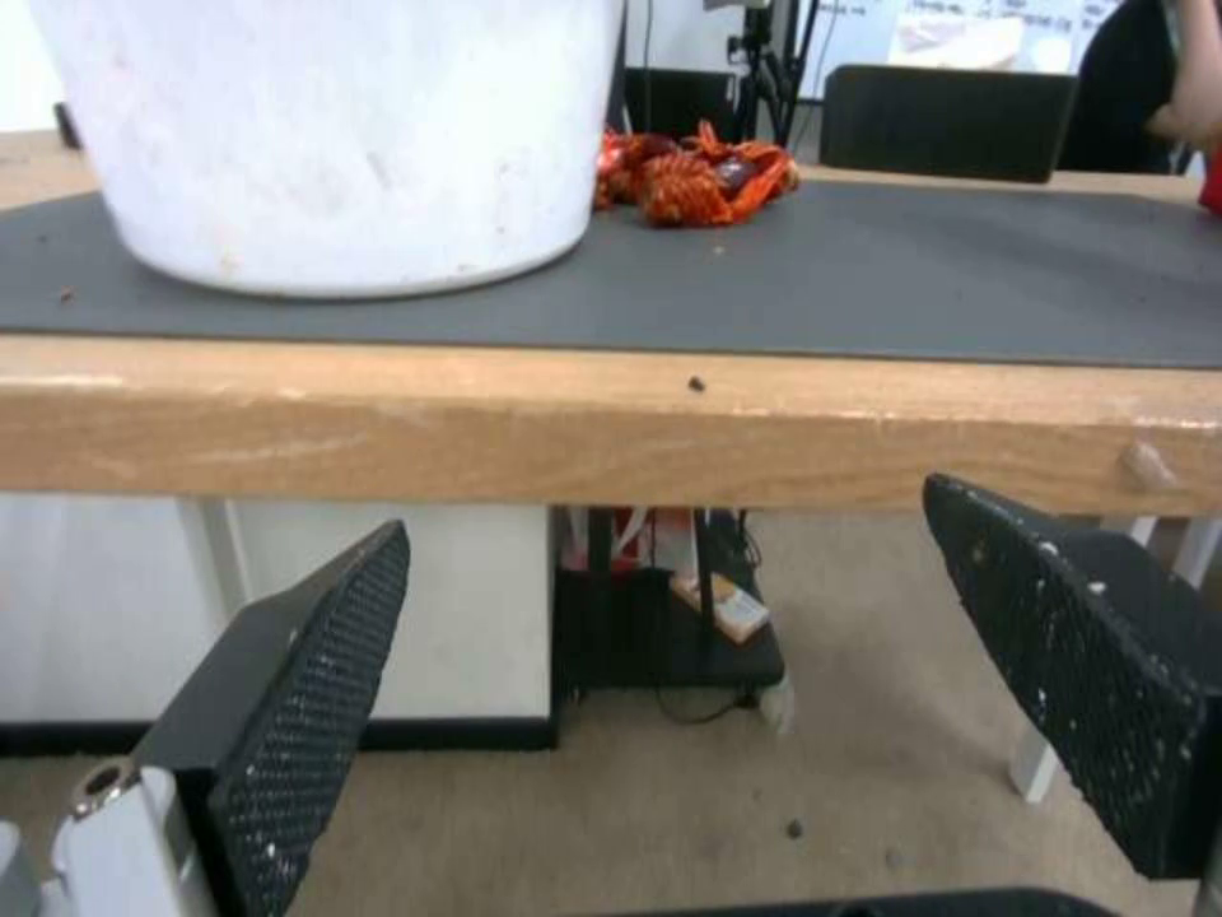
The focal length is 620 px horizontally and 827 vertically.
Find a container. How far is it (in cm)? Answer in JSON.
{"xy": [307, 148], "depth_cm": 17.3}
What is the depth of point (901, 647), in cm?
130.0
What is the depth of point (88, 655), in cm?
95.8
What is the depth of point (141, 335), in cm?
17.1
